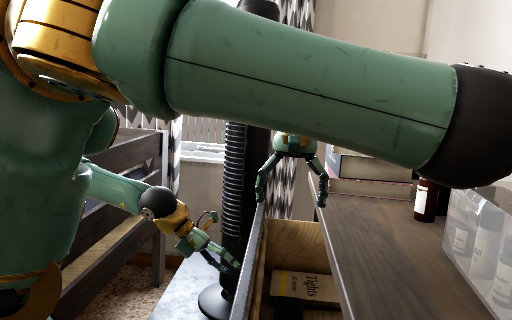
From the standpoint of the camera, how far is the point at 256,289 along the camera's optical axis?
24.81 inches

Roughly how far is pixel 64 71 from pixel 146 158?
141.6 centimetres

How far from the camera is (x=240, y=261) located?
3.950 feet

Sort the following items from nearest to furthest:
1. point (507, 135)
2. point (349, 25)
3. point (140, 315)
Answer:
point (507, 135) → point (140, 315) → point (349, 25)

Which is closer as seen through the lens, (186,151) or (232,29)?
(232,29)

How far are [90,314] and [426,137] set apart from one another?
176.8cm

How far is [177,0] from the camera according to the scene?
242 mm

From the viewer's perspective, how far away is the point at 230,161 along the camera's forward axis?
3.840 ft

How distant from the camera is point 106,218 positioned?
125.7cm

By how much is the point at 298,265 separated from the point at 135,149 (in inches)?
32.19

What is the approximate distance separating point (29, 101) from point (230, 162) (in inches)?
33.02

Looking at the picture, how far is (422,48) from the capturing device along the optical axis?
1836 mm

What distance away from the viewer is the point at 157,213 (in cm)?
67.1

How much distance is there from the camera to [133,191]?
0.693m

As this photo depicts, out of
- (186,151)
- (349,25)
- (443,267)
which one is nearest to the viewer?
(443,267)

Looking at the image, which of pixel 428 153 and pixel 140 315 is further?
pixel 140 315

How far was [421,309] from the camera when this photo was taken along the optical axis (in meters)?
0.389

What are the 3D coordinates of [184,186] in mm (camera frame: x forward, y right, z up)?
(2040, -375, -139)

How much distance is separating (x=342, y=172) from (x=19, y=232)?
0.610 metres

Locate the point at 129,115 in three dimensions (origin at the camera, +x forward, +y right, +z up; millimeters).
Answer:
(1882, -612, 215)

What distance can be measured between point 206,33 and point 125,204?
518 mm

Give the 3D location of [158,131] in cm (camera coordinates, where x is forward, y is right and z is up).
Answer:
(179.5, -45.0, 13.2)

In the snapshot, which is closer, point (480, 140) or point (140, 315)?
point (480, 140)
